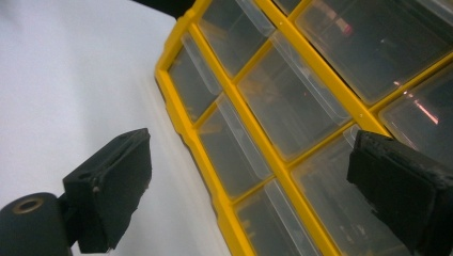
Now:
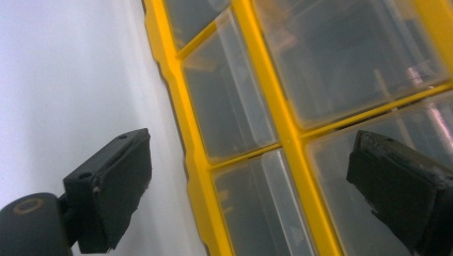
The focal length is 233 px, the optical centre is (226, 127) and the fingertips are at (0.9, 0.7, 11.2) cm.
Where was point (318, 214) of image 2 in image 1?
[310, 218]
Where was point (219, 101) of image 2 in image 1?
[228, 153]
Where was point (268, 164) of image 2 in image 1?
[270, 191]
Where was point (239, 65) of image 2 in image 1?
[237, 128]
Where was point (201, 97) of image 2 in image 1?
[215, 153]
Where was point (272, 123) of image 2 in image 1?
[266, 162]
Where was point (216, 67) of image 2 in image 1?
[222, 128]
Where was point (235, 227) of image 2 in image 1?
[259, 247]
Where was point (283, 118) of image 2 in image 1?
[272, 157]
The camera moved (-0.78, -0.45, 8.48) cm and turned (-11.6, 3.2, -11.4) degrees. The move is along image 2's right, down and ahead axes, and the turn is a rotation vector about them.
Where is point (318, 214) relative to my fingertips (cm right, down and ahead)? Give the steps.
Match in image 1: (310, 218)
Lens distortion: small
With the camera's turn undone = (310, 218) rotated by (11.6, -3.2, 11.4) degrees = (278, 178)
Disparity in x = 278 − 318 = -40 px
Pixels from centre = 278 − 226 = 52 px
Depth = (focal length × move right − pixels from centre × move ahead) ÷ disparity = (233 × (-0.78) − 52 × 8.48) ÷ (-40) = (-181.74 − 440.96) ÷ (-40) = -622.7 ÷ (-40) = 15.6 cm
Right of the camera ≈ 6.3 cm
Down from the camera ≈ 5.9 cm
Offset = (right, down, depth) − fingertips = (6.3, 5.9, 15.6) − (0.9, 0.7, 11.2) = (5.4, 5.2, 4.4) cm
Between the fingers? no
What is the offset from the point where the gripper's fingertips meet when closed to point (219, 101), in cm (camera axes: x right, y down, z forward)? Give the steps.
Match in image 1: (228, 153)
Lens distortion: small
With the camera's turn undone = (228, 153) rotated by (11.6, -3.2, 11.4) degrees = (215, 105)
Disparity in x = 215 − 219 = -4 px, too small to triangulate
Depth ≈ 21.1 cm
Right of the camera = (x − centre x) × depth ÷ focal length = (219 − 226) × 21.1 ÷ 233 = -0.6 cm
Down from the camera = (y − centre y) × depth ÷ focal length = (101 − 127) × 21.1 ÷ 233 = -2.4 cm
Offset = (right, down, depth) − fingertips = (-0.6, -2.4, 21.1) − (0.9, 0.7, 11.2) = (-1.5, -3.1, 9.9) cm
Between the fingers? no
